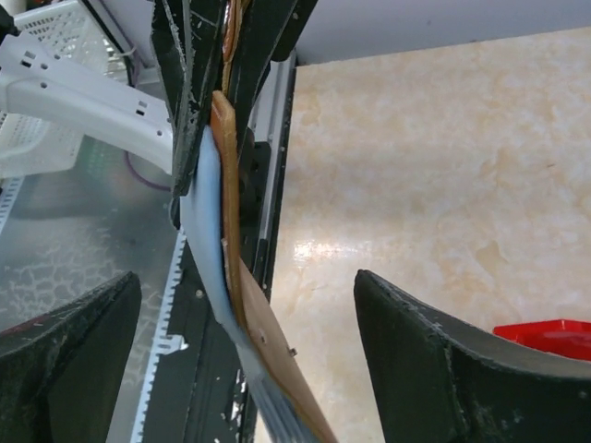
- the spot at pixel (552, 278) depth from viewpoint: 43 centimeters
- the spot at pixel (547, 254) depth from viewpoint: 44 centimeters
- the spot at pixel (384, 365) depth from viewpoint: 12 centimeters
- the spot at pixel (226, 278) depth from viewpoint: 11 centimeters
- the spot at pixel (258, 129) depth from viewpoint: 60 centimeters
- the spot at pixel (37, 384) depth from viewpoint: 7 centimeters
